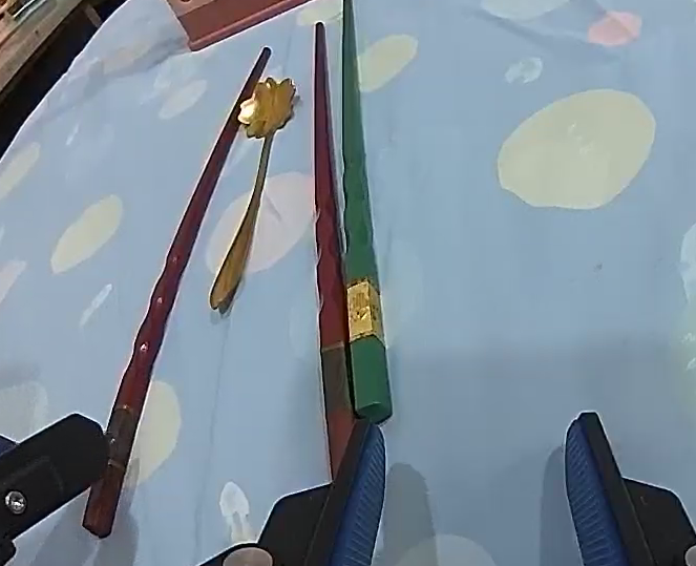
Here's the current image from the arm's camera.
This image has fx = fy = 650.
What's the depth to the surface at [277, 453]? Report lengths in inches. 6.1 in
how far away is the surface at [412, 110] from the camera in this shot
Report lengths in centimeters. 21.7 cm
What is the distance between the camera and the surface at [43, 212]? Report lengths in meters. 0.337 m
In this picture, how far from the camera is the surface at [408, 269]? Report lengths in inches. 6.7 in
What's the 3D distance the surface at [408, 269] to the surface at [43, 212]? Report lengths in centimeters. 25.4 cm
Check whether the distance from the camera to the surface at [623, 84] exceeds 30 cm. nope
